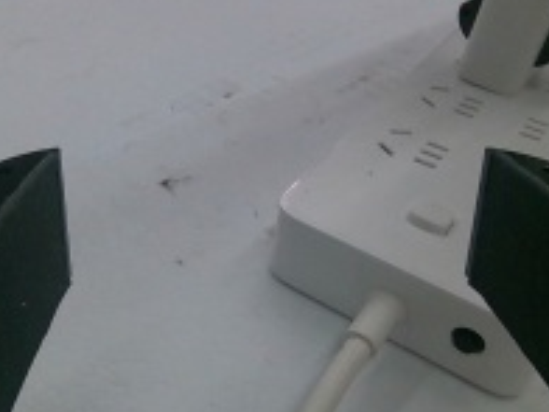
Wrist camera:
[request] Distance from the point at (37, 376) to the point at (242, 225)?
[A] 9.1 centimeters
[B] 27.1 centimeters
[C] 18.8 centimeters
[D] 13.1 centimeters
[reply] [A] 9.1 centimeters
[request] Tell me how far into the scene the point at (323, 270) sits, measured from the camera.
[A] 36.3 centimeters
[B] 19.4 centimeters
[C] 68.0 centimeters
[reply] [B] 19.4 centimeters
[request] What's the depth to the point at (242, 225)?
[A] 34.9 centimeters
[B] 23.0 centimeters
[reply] [B] 23.0 centimeters
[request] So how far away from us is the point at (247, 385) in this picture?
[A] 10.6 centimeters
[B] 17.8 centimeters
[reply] [B] 17.8 centimeters
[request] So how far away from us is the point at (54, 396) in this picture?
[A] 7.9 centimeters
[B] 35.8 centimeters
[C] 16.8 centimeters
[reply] [C] 16.8 centimeters
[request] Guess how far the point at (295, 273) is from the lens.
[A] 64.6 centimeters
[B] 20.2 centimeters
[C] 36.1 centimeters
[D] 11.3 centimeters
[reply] [B] 20.2 centimeters
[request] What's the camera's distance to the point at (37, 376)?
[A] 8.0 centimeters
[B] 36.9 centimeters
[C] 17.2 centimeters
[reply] [C] 17.2 centimeters
